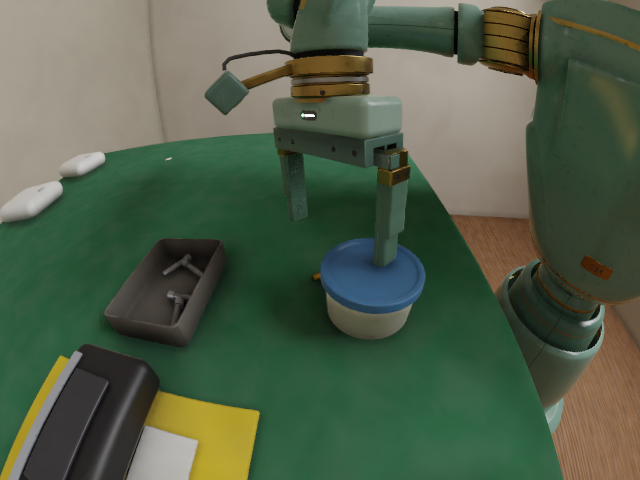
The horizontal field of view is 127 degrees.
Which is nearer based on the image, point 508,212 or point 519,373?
point 519,373

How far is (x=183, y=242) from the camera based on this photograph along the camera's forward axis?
0.314m

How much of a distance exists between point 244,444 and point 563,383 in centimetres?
66.2

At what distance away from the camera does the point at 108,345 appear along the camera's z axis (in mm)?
214

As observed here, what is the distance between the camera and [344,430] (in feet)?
0.546

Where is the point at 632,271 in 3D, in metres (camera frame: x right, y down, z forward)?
(0.478, 0.048, 0.250)

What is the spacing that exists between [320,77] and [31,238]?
2.116 ft

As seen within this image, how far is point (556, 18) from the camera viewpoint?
0.205 m

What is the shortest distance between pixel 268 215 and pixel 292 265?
0.406 feet

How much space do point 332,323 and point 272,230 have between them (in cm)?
17.4

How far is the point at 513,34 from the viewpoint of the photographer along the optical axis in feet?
0.865

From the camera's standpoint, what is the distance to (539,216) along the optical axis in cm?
38.0

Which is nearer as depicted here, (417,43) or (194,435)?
(194,435)

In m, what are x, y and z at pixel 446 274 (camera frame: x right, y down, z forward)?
(0.141, 0.038, 0.298)

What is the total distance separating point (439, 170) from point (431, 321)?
175.3 cm

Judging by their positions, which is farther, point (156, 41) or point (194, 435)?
point (156, 41)

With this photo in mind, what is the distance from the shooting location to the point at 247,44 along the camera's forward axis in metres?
1.388

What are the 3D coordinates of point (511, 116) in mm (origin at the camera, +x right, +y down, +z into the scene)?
(1266, -817, 1487)

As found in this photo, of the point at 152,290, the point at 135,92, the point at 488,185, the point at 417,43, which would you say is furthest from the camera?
the point at 488,185

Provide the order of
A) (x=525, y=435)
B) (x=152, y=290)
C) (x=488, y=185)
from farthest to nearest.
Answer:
(x=488, y=185)
(x=152, y=290)
(x=525, y=435)

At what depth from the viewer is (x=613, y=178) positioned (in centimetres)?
23.6

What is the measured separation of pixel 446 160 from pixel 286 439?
189.5 cm

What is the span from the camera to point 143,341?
224 mm
